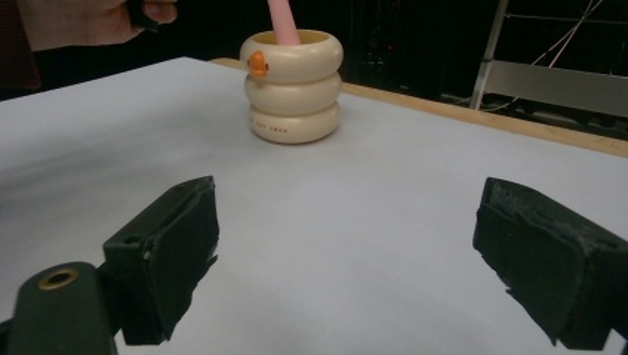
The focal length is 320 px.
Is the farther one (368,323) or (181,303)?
(368,323)

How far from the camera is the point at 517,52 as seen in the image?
159.0 cm

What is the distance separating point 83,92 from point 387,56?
1744mm

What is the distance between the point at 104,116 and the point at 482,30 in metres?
1.770

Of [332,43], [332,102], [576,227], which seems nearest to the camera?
[576,227]

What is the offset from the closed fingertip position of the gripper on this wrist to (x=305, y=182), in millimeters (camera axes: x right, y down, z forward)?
(-16, -2, 172)

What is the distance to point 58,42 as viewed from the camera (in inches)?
8.67

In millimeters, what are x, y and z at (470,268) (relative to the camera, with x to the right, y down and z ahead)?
(100, 58, 204)

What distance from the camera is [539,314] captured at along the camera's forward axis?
2.80 inches

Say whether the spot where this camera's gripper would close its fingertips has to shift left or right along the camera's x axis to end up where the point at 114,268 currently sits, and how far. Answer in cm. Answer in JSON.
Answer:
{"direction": "left", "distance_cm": 4.7}

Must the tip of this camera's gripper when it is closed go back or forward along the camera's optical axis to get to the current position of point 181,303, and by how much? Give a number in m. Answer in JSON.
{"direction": "back", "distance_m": 0.040}

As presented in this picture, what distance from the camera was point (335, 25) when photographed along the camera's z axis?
148.6cm

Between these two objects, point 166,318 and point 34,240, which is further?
point 34,240

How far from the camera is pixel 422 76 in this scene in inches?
70.13

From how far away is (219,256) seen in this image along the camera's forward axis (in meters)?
0.215

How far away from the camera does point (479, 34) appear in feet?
5.332

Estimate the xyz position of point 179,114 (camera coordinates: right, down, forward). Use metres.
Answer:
(-0.170, -0.080, 0.410)

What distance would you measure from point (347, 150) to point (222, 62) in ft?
1.483

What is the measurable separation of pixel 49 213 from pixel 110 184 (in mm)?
48

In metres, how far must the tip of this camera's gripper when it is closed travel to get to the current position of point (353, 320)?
0.097

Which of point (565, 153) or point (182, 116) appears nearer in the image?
point (565, 153)

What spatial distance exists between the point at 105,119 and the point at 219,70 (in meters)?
0.229

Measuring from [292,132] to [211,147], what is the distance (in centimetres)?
8.9

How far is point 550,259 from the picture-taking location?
2.64 inches

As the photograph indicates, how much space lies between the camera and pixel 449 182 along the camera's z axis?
28.1 centimetres

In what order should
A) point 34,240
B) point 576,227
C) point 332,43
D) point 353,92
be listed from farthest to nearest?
point 353,92 > point 332,43 > point 34,240 > point 576,227

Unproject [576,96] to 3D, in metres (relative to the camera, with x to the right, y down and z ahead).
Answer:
(1.120, -0.342, 1.359)
